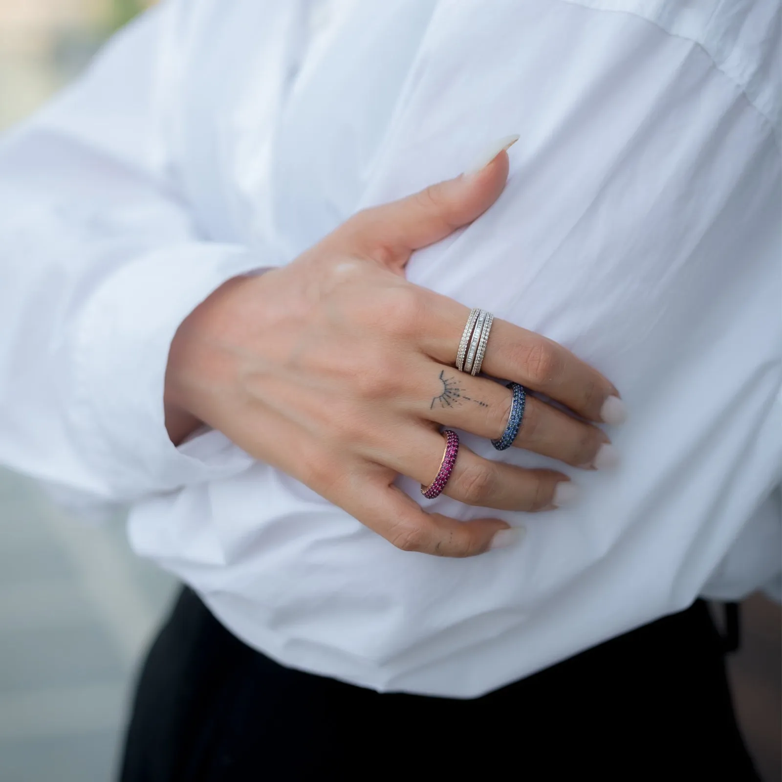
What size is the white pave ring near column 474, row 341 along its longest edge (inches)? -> Around 0.8 in.
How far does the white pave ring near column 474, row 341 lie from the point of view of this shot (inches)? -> Around 12.2 in.
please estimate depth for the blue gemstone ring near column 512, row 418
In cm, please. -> Around 31.3 cm.
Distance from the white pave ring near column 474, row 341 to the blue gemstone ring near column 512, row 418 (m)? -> Around 0.028 m.
